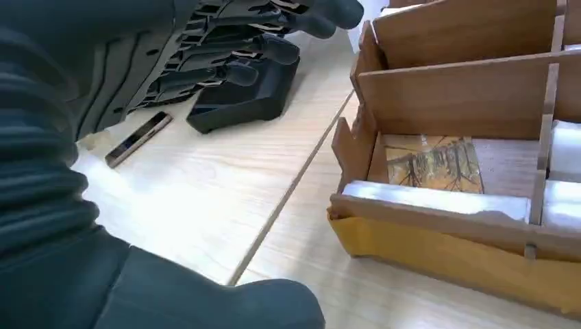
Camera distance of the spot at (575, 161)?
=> 12.9 cm
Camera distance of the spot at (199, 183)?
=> 38.9 cm
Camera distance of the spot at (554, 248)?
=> 11.6 cm
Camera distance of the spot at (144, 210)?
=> 39.8 cm
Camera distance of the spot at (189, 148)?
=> 48.9 cm
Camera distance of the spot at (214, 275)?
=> 25.8 cm
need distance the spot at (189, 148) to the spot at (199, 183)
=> 12.2 cm
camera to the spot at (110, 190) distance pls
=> 50.6 cm
